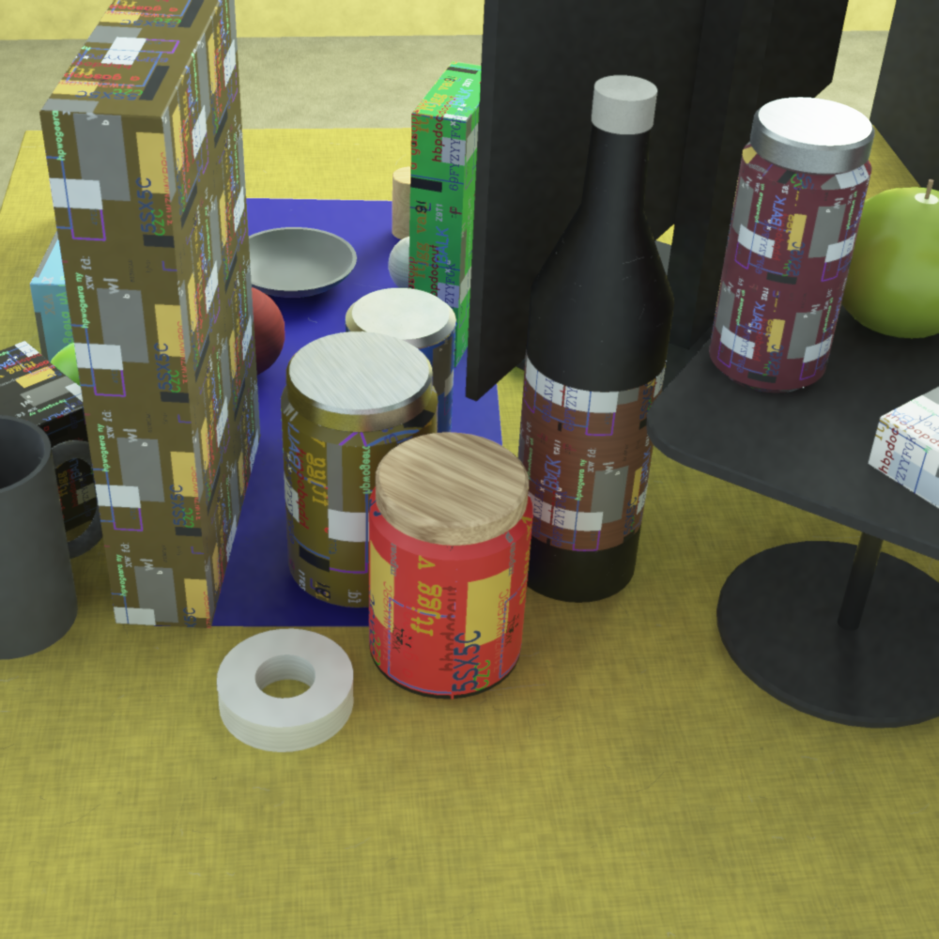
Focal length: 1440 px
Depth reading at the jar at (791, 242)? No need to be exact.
68 cm
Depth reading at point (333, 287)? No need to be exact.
112 cm
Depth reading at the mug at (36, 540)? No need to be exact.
76 cm
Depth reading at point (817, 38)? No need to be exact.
114 cm
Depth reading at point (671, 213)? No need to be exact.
99 cm
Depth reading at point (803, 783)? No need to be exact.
74 cm
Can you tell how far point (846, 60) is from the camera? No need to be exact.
377 cm
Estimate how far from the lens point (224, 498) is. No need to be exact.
84 cm
